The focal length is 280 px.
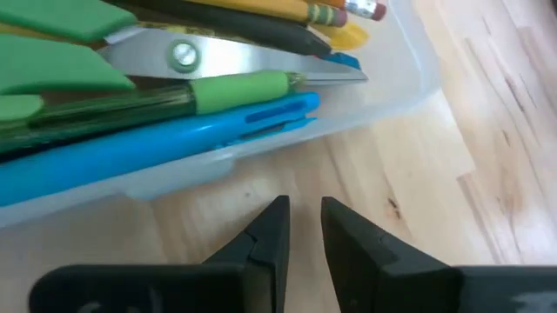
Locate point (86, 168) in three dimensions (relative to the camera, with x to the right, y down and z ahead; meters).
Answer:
(-0.046, 0.002, 0.067)

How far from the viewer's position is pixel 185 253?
96 mm

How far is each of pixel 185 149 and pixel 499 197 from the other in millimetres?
185

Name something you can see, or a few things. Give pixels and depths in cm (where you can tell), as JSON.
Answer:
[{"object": "box wall", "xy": [254, 146]}, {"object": "school supplies", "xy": [174, 90], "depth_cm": 7.5}]

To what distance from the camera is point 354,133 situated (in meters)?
0.139

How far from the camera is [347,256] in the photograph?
7.6 centimetres

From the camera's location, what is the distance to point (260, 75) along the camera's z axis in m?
0.085

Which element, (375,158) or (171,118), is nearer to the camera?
(171,118)

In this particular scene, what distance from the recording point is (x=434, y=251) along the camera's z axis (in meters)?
0.138

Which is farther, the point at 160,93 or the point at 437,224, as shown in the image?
the point at 437,224

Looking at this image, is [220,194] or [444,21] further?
[444,21]

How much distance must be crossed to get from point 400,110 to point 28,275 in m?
0.169

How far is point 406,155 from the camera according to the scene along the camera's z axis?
0.148 metres

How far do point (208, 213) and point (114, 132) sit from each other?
0.145ft

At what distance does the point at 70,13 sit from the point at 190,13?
3.0 cm

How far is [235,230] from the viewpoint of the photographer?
0.344ft

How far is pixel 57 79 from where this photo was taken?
64 mm

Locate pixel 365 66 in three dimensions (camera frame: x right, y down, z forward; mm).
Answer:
(47, -50, 153)
